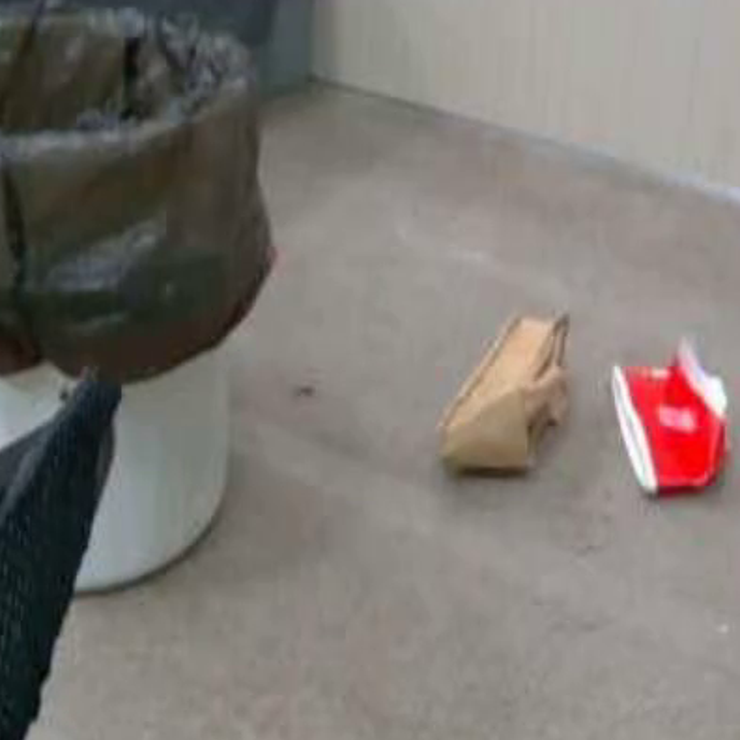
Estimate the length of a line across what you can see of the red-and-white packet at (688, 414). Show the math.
Real size ≈ 9.3 cm
Opposite edges: (623, 431), (726, 405)
Apparent size = √((726 - 623)² + (431 - 405)²) = 106 px
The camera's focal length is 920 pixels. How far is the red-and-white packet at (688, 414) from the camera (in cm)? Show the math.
Distance from the camera = focal length · real size / apparent size = 920 · 9.3 / 106 = 80.7 cm
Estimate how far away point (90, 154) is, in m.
0.51
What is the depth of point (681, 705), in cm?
62.3
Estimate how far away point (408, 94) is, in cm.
157.8
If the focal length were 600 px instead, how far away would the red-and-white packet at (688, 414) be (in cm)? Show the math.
Distance from the camera = focal length · real size / apparent size = 600 · 9.3 / 106 = 52.6 cm
